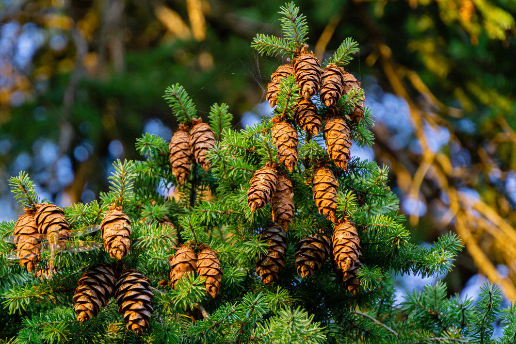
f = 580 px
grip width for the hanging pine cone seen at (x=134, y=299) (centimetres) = 3
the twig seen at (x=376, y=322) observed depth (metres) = 0.64
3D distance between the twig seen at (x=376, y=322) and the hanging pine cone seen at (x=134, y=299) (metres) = 0.28
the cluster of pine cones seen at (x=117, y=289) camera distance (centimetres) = 54
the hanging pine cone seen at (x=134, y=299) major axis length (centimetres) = 6
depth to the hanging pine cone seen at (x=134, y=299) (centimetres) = 52
